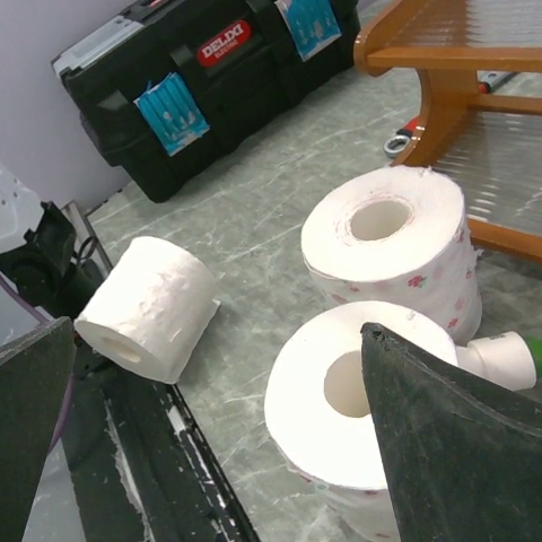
If a crop mistakenly cut the plain white roll located at (384, 236) out of the photo, which half was removed, left or right?
Answer:
Right
If the two vertical halves of the frame changed places, would the plain white roll located at (384, 236) be found to the right of the centre line?
Answer:
No
A card covers exactly one half of the image, right or left. Which half must it be if the white paper towel roll located at (141, 322) is hidden?
Answer:
Left
If the gripper needs to retreat from the white paper towel roll located at (141, 322), does it go left or right from the camera's viewpoint?
Answer:
Right
